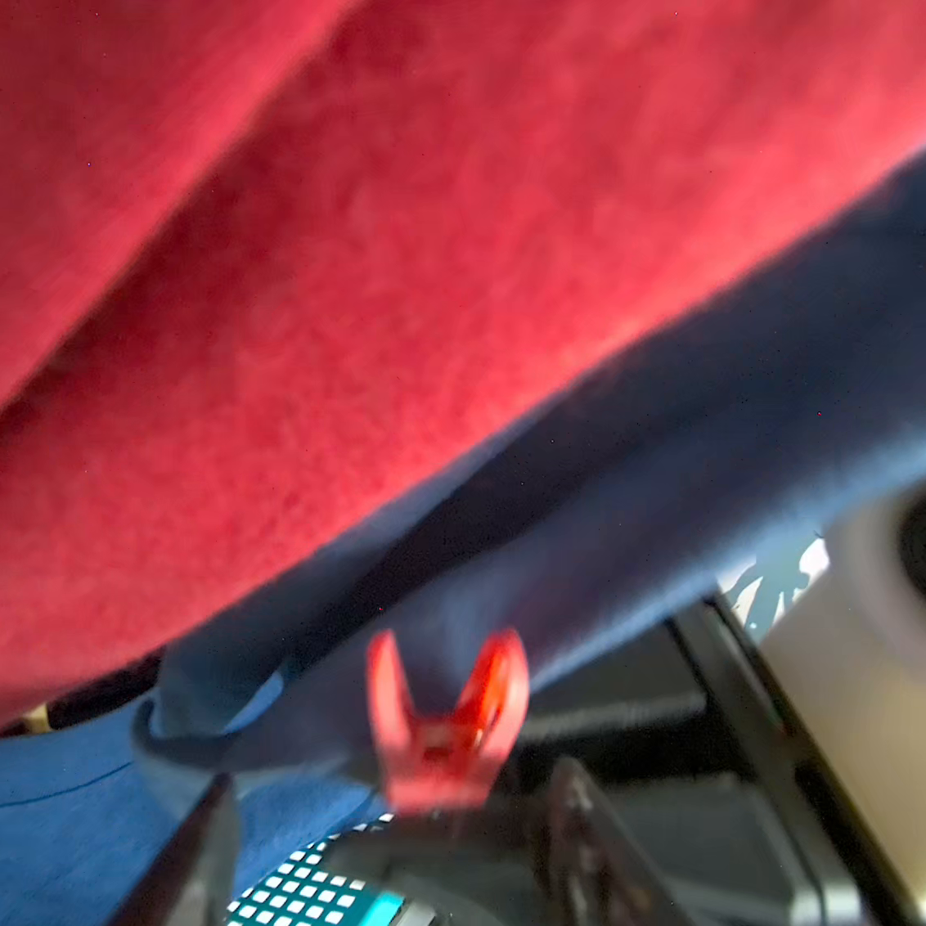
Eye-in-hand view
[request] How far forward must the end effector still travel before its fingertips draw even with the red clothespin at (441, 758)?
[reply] Still 6mm.
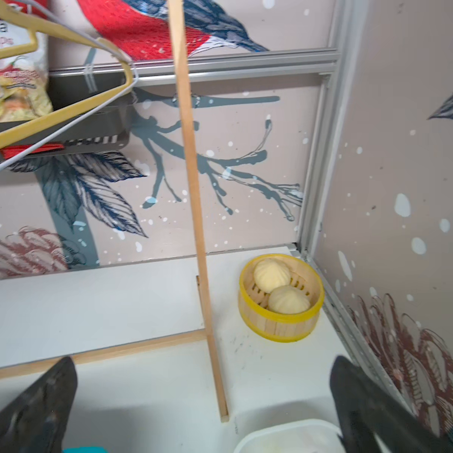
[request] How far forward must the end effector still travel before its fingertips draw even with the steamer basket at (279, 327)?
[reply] Still 270mm.
